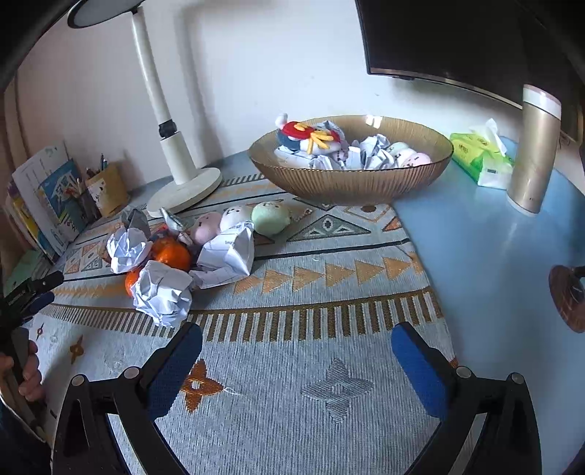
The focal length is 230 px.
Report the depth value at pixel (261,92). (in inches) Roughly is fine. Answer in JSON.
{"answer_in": 13}
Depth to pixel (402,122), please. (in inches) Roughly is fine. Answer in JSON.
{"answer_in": 11}
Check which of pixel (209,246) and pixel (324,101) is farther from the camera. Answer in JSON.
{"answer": "pixel (324,101)"}
